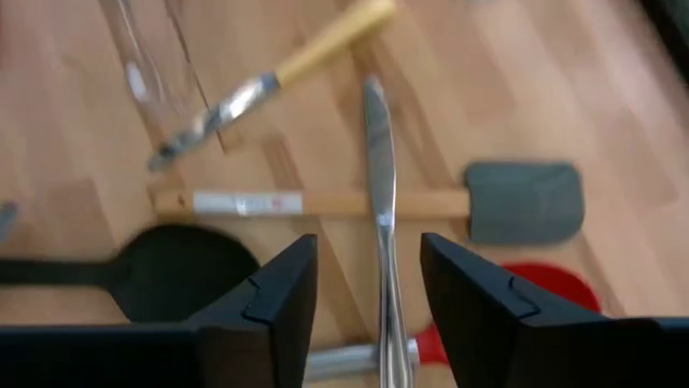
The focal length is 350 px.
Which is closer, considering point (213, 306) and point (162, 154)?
point (213, 306)

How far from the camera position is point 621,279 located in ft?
0.828

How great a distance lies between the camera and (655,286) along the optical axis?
253 millimetres

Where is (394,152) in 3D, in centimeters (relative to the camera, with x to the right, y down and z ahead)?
(3.7, -2.8, 25.5)

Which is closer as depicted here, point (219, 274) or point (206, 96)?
point (219, 274)

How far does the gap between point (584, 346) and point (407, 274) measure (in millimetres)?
198

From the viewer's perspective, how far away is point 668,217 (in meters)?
0.263

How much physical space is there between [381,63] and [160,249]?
201 mm

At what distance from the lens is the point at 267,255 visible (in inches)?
9.31

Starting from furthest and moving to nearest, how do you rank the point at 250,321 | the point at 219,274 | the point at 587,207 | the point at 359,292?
the point at 587,207, the point at 359,292, the point at 219,274, the point at 250,321

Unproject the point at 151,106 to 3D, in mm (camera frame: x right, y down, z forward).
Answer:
(-136, -60, 246)

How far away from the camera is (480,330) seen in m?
0.074

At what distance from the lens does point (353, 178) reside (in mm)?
250

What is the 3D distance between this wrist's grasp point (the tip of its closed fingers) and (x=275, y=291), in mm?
47

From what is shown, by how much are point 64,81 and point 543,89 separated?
0.353 metres

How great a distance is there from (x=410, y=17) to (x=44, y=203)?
29.2 cm

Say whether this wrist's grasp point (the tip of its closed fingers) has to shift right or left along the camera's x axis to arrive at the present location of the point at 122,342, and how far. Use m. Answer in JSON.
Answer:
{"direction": "left", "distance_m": 0.032}

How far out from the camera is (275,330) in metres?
0.058

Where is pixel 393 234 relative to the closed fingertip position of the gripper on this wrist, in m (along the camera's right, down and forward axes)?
(0.024, 0.011, 0.136)

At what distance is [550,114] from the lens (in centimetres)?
27.0

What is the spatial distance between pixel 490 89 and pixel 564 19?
0.093 m

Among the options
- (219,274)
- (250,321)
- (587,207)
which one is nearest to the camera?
(250,321)

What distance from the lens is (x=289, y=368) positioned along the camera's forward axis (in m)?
0.071

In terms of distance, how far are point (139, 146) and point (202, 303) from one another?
0.118 m

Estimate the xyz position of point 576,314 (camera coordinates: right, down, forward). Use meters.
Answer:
(0.041, 0.022, 0.062)

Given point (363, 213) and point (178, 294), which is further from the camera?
point (363, 213)

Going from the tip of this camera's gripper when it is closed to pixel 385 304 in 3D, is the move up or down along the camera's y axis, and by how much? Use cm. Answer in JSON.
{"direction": "down", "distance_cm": 5.7}
